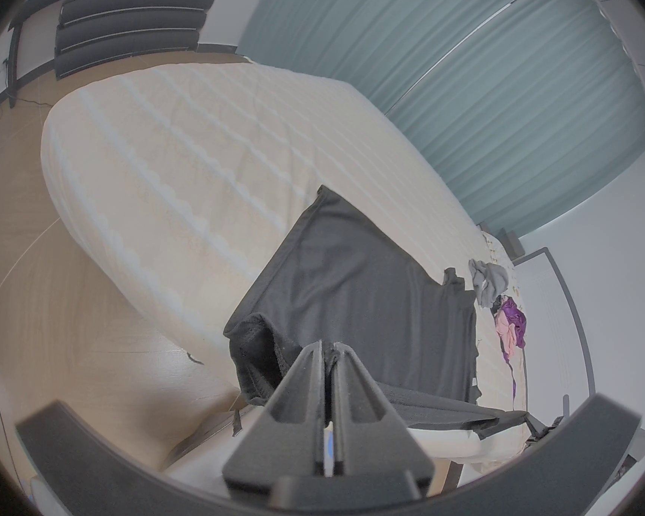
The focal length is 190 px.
Q: Tell me the distance between the camera and the spot at (330, 261).
A. 48.5 cm
B. 27.2 cm
A: B
Q: Tell me the distance between the camera and the spot at (425, 364).
A. 51.7 cm
B. 29.1 cm
C. 92.0 cm
D. 163.6 cm
A: B
Q: Tell me the distance between the camera and the spot at (461, 233).
A. 17.0 cm
B. 175.8 cm
C. 80.7 cm
D. 37.0 cm
A: C
Q: Tell me the distance between the camera and the spot at (341, 267).
A. 9.4 cm
B. 27.9 cm
C. 16.2 cm
D. 5.5 cm
A: B
Q: Tell me the distance between the camera and the spot at (359, 161).
A. 46.5 cm
B. 32.3 cm
C. 22.5 cm
D. 66.8 cm
A: A
Q: Tell me the distance between the camera and the spot at (426, 320).
A. 54.9 cm
B. 34.5 cm
C. 21.7 cm
D. 13.7 cm
A: B
Q: For this image, determine the depth of the spot at (475, 153).
A. 251.4 cm
B. 115.8 cm
C. 53.4 cm
A: B
Q: dist the spot at (426, 320) to the spot at (359, 161)?
A. 40.8 cm
B. 80.7 cm
C. 159.8 cm
A: A
